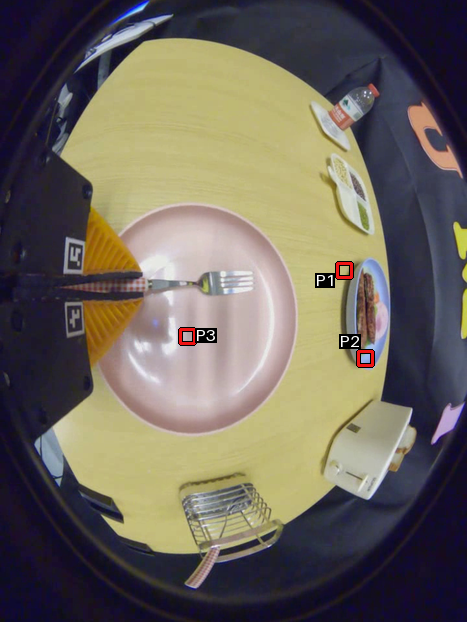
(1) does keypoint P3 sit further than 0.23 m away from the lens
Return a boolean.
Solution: false
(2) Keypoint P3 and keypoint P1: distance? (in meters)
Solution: 0.300 m
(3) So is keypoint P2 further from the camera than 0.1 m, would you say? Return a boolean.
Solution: true
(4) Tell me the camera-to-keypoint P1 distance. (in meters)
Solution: 0.300 m
